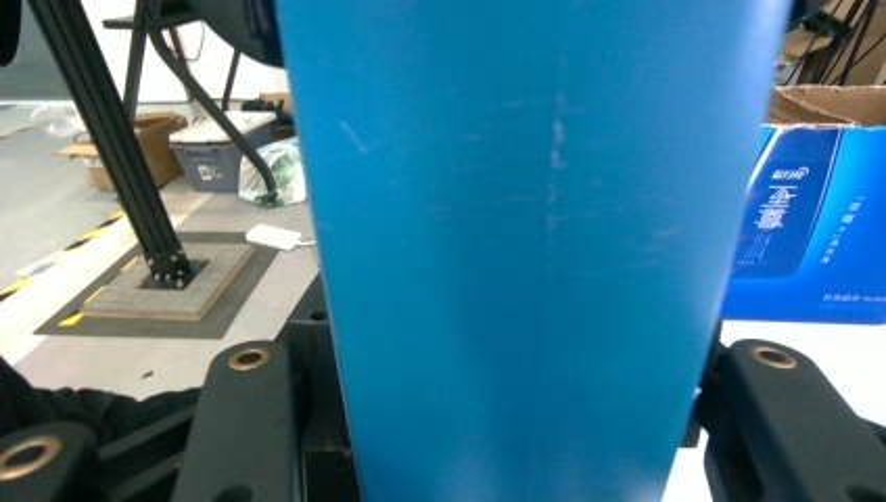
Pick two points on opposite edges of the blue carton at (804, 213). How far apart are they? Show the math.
Real span ≈ 18.8 cm
Edge pixels: (804, 88), (804, 321)
Apparent span = 321 − 88 = 233 px
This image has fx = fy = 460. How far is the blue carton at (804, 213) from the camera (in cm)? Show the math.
Distance = focal length × real span ÷ apparent span = 460 × 18.8 ÷ 233 = 37.1 cm
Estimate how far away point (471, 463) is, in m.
0.069
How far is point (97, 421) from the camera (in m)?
0.356
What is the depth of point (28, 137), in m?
3.170
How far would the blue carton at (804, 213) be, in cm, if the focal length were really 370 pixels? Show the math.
Distance = focal length × real span ÷ apparent span = 370 × 18.8 ÷ 233 = 29.9 cm
